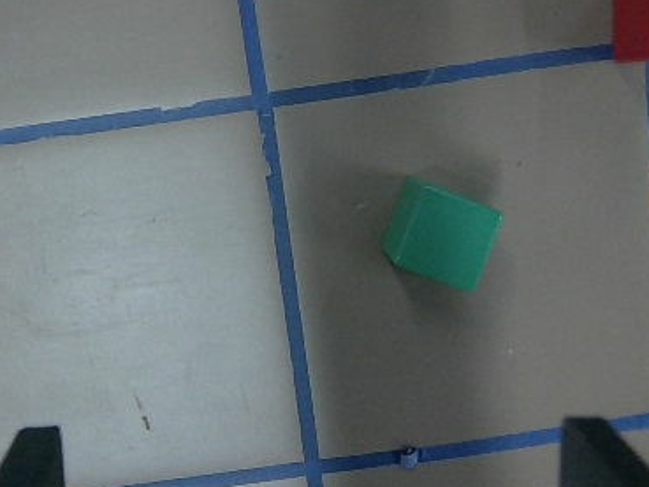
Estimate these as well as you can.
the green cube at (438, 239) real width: 5.6cm
